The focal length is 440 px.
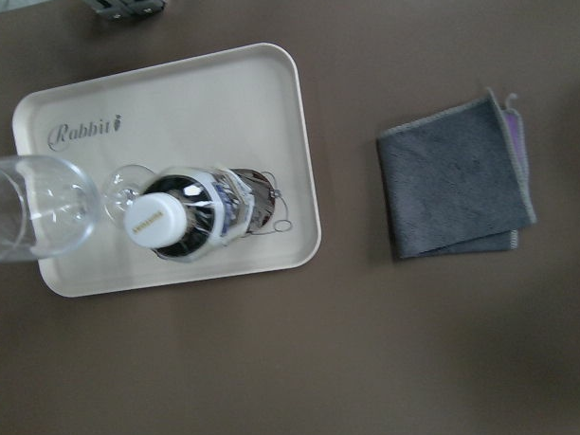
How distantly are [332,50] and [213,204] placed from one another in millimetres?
211

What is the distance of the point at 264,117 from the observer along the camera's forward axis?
0.428 meters

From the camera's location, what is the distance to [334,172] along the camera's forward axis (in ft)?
1.387

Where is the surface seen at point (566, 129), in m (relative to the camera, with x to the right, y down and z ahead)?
(0.243, -0.078, 0.384)

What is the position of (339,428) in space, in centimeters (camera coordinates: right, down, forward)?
(5.0, 21.4, 44.3)

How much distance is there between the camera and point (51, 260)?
47.4 cm

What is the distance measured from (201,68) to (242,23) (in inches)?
2.32

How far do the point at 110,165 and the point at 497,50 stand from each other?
390 mm

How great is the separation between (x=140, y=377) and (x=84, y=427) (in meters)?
0.095

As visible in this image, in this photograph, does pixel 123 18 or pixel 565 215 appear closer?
pixel 565 215

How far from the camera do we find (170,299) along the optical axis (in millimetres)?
461

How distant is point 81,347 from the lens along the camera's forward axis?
0.483 m

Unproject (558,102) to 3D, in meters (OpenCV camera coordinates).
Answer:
(0.237, -0.101, 0.385)

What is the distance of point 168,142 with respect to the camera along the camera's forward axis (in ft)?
1.464

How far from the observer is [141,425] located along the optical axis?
479mm

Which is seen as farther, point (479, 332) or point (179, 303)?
point (179, 303)

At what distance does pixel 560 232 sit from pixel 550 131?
0.297 ft

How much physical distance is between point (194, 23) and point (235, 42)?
4.6 centimetres

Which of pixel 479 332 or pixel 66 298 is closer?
pixel 479 332

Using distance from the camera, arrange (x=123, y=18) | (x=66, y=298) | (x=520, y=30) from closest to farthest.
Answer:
1. (x=520, y=30)
2. (x=123, y=18)
3. (x=66, y=298)

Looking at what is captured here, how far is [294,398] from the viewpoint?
0.448 m

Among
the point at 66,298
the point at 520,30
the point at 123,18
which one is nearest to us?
the point at 520,30

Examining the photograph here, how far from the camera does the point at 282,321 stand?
0.443m
